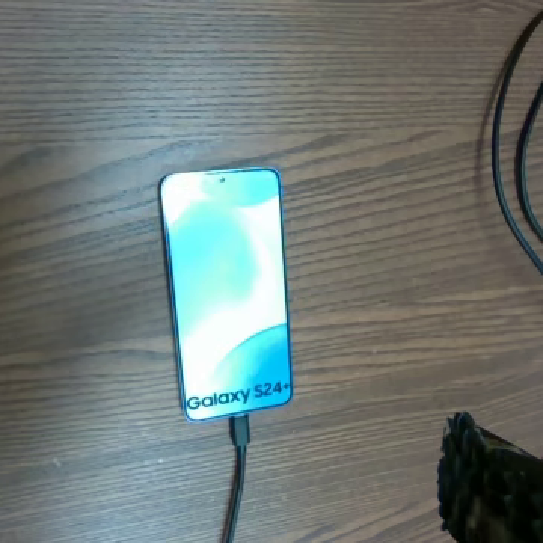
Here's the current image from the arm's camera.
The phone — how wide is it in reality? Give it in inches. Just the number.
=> 2.9
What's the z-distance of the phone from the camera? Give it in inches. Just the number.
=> 11.8
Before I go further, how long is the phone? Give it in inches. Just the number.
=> 6.2
